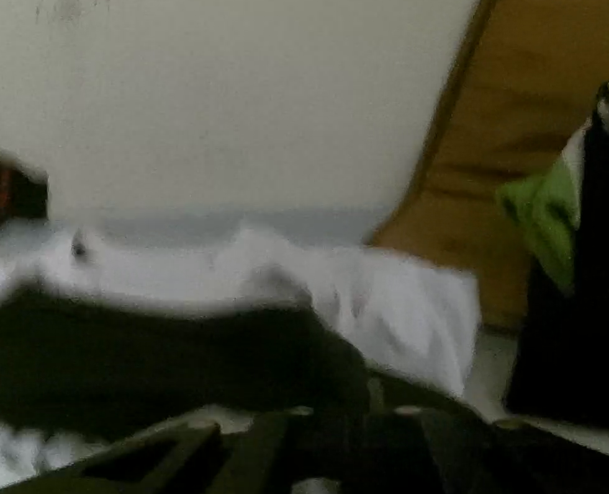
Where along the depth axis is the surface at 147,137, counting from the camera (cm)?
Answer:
38.8 cm.
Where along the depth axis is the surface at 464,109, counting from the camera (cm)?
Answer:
28.2 cm.
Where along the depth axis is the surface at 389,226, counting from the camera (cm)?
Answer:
34.7 cm.
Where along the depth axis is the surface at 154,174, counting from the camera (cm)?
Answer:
41.0 cm.
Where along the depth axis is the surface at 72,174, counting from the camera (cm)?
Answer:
43.6 cm.
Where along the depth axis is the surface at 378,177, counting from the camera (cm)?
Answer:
35.2 cm.
